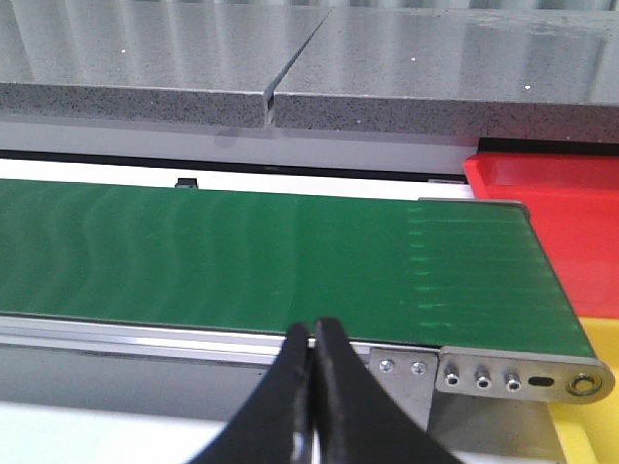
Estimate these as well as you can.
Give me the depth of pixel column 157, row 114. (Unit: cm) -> 53.8
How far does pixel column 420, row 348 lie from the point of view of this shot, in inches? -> 9.7
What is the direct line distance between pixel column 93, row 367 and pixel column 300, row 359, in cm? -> 22.9
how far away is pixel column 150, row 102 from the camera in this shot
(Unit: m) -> 0.532
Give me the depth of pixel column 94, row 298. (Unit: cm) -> 27.9
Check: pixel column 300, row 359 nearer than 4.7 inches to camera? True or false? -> True
